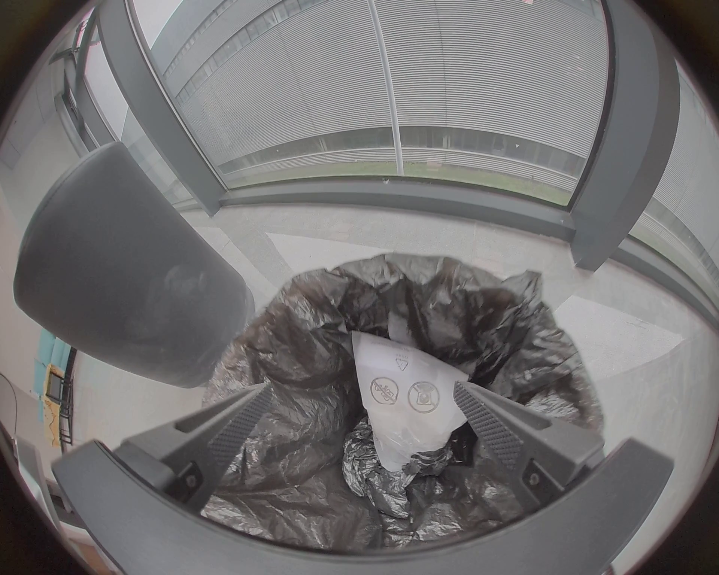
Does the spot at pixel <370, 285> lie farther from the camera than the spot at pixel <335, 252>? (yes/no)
no

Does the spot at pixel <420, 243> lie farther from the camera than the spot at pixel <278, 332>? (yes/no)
yes

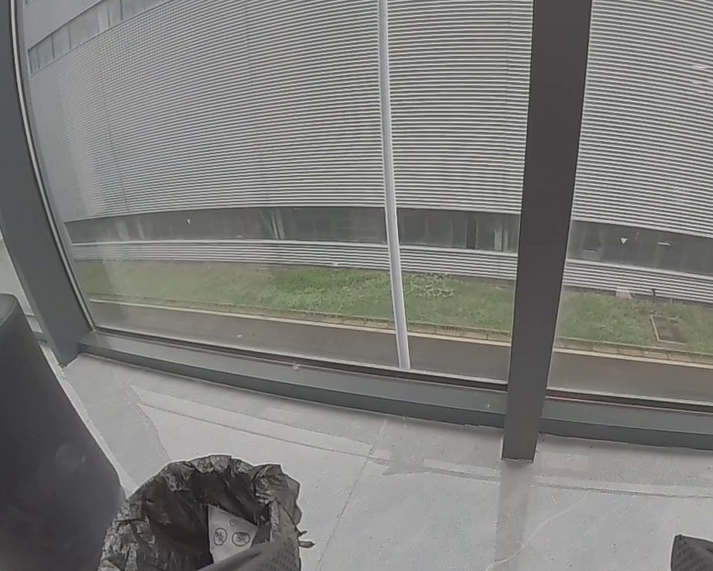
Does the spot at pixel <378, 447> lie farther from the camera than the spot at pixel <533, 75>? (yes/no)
yes

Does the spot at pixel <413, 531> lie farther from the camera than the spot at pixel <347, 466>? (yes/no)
no

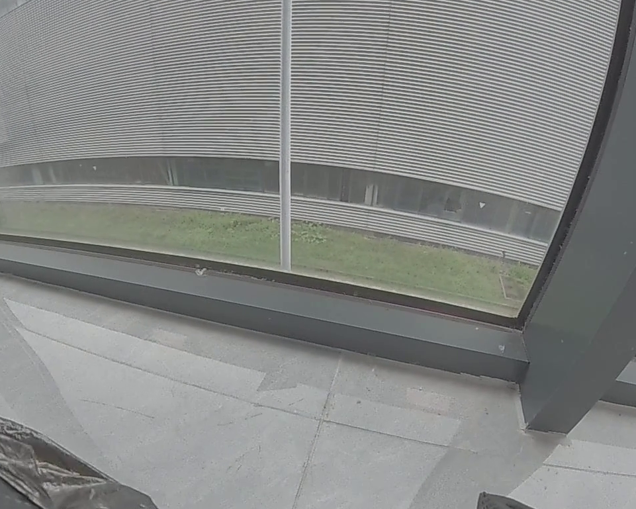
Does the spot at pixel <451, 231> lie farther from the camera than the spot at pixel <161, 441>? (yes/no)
yes

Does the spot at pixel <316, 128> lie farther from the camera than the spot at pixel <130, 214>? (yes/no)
no

